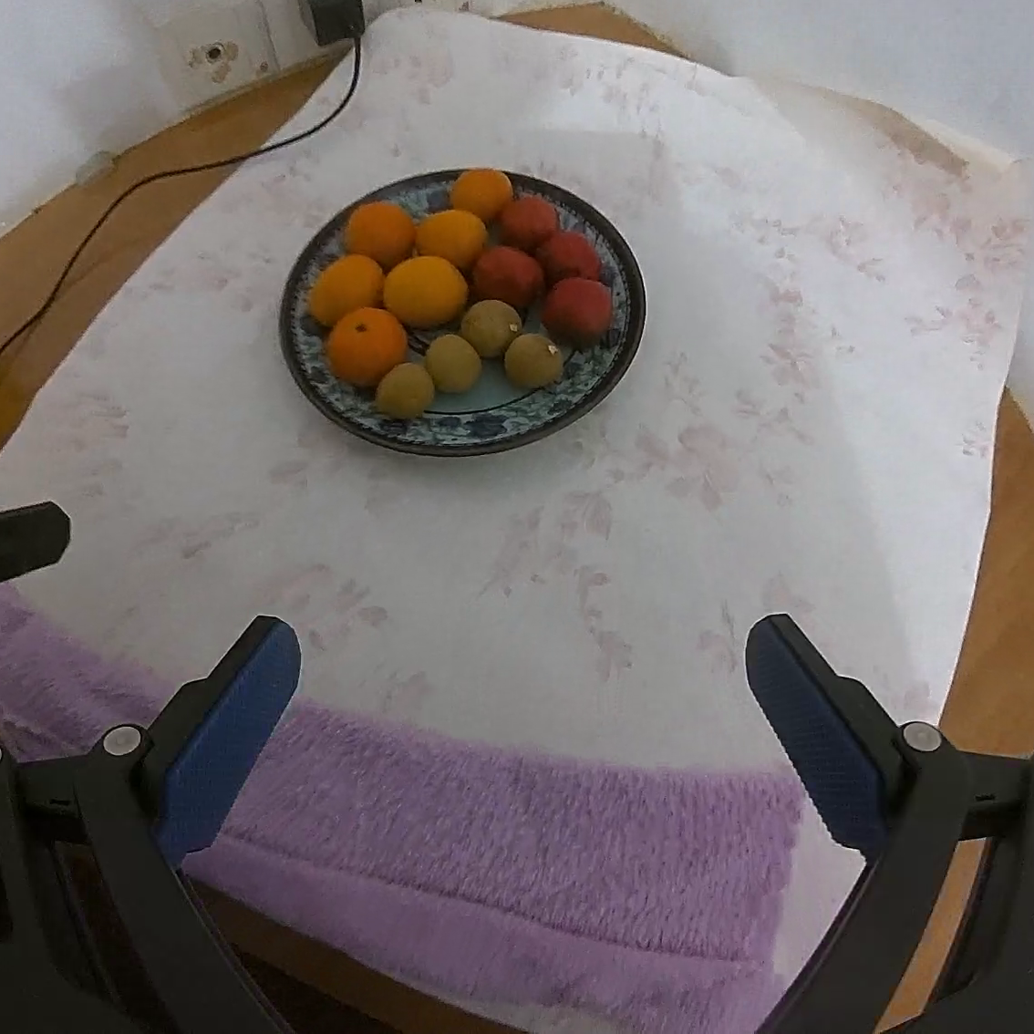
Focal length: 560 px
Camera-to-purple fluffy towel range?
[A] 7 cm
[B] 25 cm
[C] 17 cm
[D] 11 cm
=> [C]
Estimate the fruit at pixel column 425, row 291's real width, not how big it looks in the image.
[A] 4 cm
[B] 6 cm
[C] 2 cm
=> [A]
